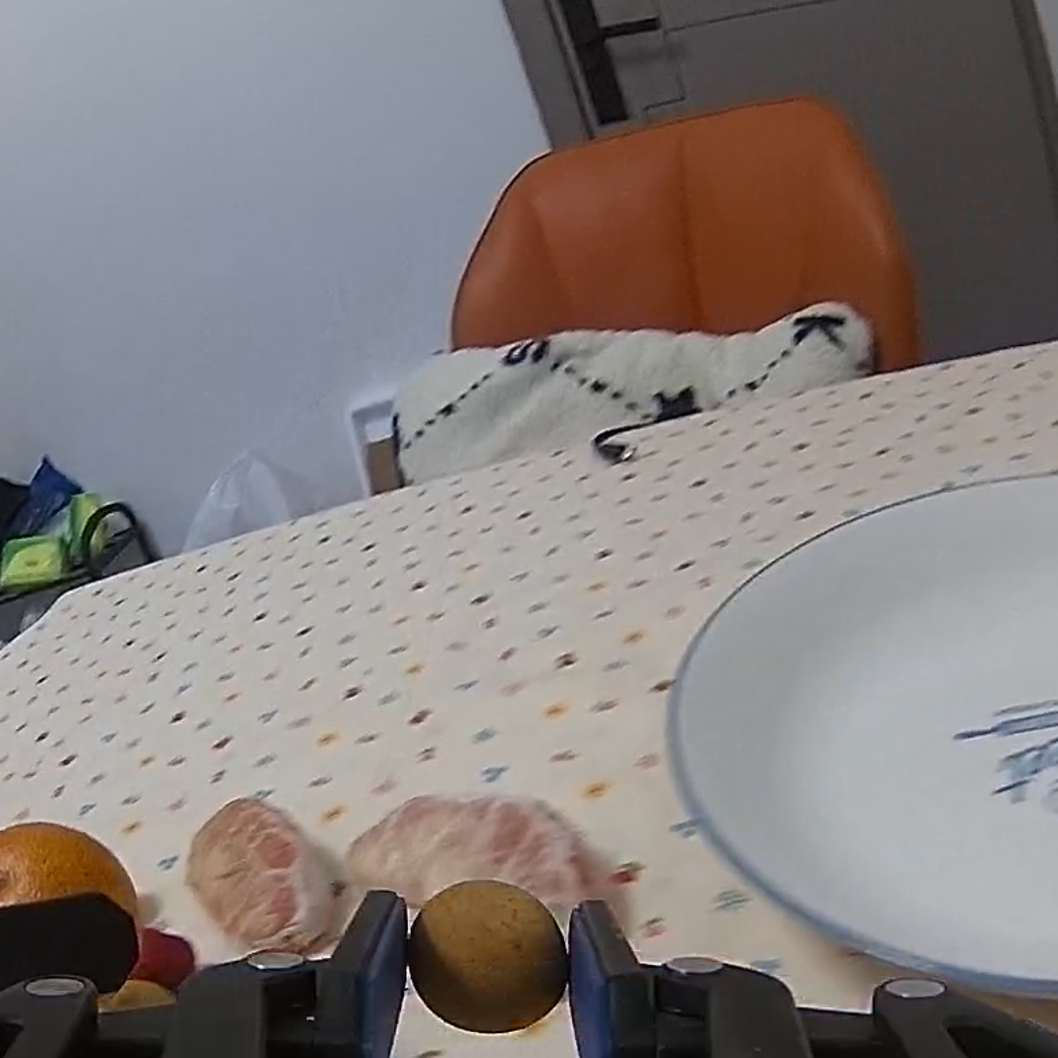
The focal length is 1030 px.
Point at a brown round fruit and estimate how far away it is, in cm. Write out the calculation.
Pixel: (483, 953)
Edges: (487, 882), (487, 1032)
Apparent size = 1032 − 882 = 150 px
Actual size ≈ 2.0 cm
Depth = focal length × actual size / apparent size = 1030 × 2.0 / 150 = 13.7 cm
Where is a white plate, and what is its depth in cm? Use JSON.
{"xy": [1054, 730], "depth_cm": 24.0}
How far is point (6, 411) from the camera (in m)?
1.883
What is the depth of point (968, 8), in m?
1.283
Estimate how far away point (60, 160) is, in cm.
160.7
